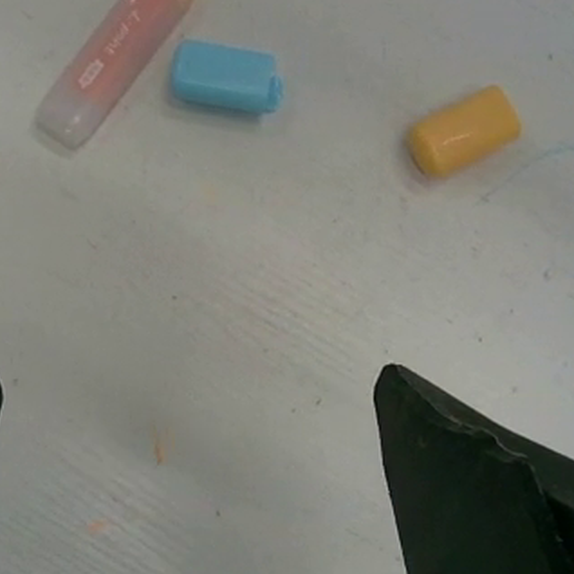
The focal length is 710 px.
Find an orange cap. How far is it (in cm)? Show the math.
Pixel: (462, 130)
Edges: (410, 158), (515, 108)
Size in the image = sqrt((515 - 410)**2 + (158 - 108)**2) = 116 px
Physical size ~ 4.4 cm
Distance from the camera = focal length * physical size / size in the image = 710 * 4.4 / 116 = 26.9 cm
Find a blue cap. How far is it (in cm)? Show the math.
Pixel: (222, 76)
Edges: (169, 69), (282, 88)
Size in the image = sqrt((282 - 169)**2 + (88 - 69)**2) = 115 px
Physical size ~ 4.5 cm
Distance from the camera = focal length * physical size / size in the image = 710 * 4.5 / 115 = 27.8 cm
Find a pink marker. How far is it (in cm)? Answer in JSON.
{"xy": [112, 38], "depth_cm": 28.4}
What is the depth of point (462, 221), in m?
0.29
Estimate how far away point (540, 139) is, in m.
0.29
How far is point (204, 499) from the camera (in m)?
0.28
